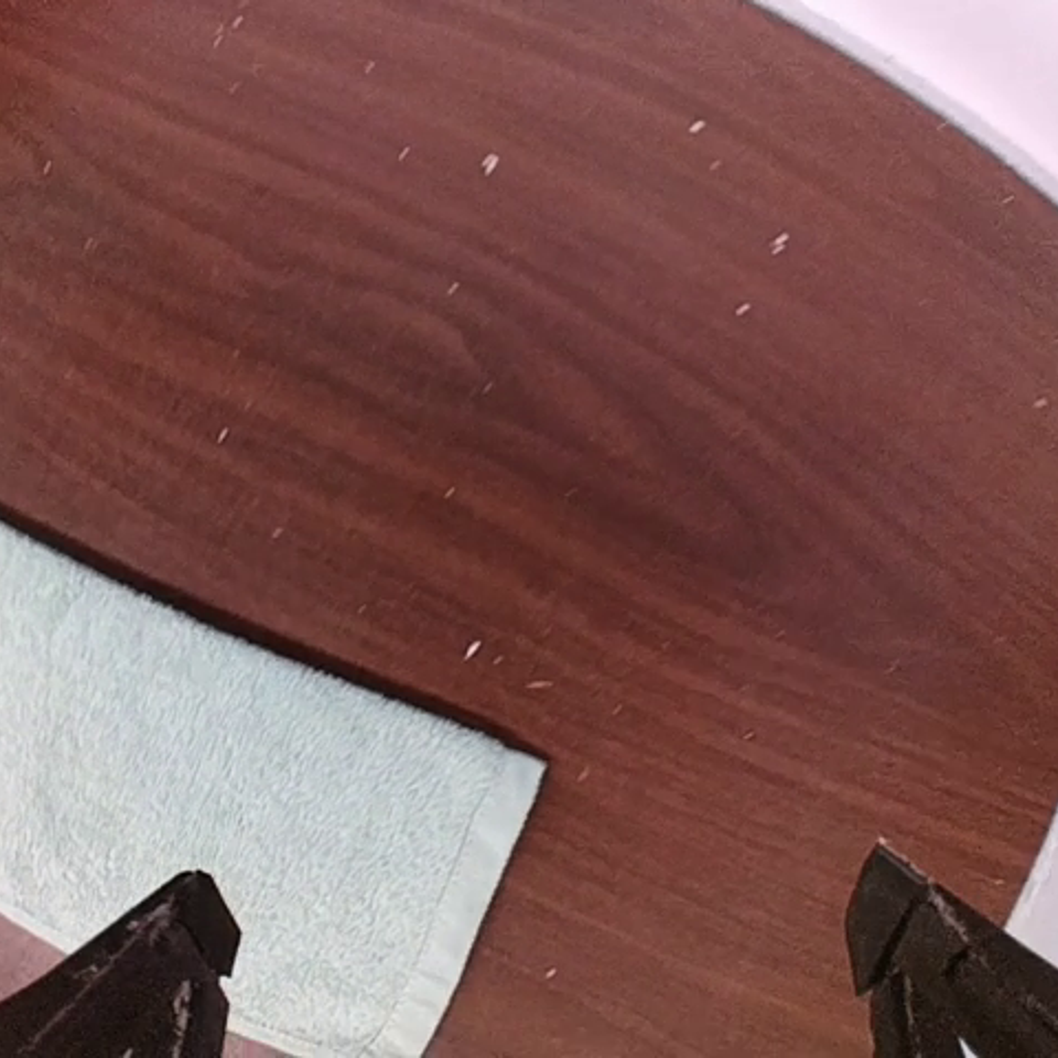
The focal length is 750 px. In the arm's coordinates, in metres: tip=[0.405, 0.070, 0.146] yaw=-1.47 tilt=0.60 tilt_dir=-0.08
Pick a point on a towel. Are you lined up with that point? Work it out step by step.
Towel: at (40, 728)
Going straight down, the gripper lands at: (493, 779)
Error right in the image ≈ -0.153 m
Error up in the image ≈ 0.010 m
Image right, in the arm's axes = (cos(yaw), sin(yaw)) = (cos(-1.47), sin(-1.47)) = (0.101, -0.995)
Image up, in the arm's axes = (-sin(yaw), cos(yaw)) = (0.995, 0.101)
Move = error right × image right + error up × image up = -0.153 × (0.101, -0.995) + 0.010 × (0.995, 0.101) = (-0.006, 0.153) m
Goal = tip + move = (0.405, 0.070) + (-0.006, 0.153) = (0.399, 0.223) m
Distance to move = √((-0.006)² + 0.153²) = 0.153 m
Lined up (within 0.02 m)? 0.153 ≥ 0.02, so no
